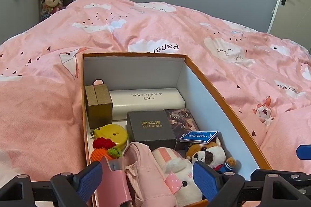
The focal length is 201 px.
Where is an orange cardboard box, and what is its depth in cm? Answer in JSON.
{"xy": [227, 110], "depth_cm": 29.2}
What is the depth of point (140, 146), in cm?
25.5
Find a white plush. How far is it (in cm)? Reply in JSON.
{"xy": [181, 179], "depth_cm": 23.3}
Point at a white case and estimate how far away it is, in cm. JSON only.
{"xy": [146, 101], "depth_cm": 40.1}
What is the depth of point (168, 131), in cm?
34.0
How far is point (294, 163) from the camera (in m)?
0.33
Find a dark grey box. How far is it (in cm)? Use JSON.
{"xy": [151, 130], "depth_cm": 33.5}
